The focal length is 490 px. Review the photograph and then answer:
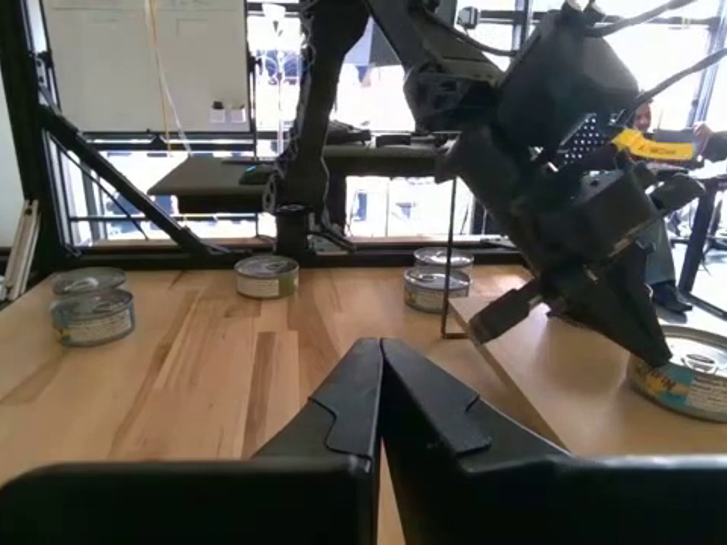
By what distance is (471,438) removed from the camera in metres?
0.064

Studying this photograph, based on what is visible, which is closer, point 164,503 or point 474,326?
point 164,503

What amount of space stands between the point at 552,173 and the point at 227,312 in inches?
15.89

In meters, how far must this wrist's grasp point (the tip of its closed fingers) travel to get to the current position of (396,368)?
0.021

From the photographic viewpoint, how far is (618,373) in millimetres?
402

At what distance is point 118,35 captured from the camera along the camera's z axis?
323.8 centimetres

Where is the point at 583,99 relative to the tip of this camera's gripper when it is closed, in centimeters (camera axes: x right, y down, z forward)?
(13.1, -12.6, 20.0)

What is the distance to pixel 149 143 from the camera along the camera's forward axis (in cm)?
343.1

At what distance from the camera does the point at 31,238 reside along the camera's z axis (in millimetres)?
675

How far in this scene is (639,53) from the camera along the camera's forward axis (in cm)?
354.1

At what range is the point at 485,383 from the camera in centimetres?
46.4

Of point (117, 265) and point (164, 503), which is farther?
point (117, 265)

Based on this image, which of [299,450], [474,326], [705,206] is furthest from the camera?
[705,206]

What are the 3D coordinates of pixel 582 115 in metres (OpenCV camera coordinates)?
(0.137, -0.099, 0.316)

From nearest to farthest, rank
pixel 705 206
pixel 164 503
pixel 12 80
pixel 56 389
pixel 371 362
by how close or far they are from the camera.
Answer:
pixel 164 503 → pixel 371 362 → pixel 56 389 → pixel 12 80 → pixel 705 206

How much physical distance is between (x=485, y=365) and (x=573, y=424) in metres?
0.165

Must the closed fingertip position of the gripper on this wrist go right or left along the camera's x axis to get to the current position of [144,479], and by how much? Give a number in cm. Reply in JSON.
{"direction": "left", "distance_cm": 2.0}

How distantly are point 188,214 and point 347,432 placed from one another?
0.755 metres

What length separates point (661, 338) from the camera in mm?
352

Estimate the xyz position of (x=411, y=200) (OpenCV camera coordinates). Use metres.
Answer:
(0.293, -0.447, 3.091)

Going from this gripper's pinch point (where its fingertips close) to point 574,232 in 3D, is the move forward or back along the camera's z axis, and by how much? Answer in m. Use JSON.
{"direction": "forward", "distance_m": 0.216}

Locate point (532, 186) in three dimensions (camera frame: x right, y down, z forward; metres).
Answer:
(0.120, -0.061, 0.356)

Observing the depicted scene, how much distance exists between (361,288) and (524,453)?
0.635m

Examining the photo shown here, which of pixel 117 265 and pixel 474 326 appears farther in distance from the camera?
pixel 117 265

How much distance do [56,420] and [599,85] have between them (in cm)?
46.0

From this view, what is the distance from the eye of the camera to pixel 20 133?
0.671m

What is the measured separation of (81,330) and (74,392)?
0.098 m
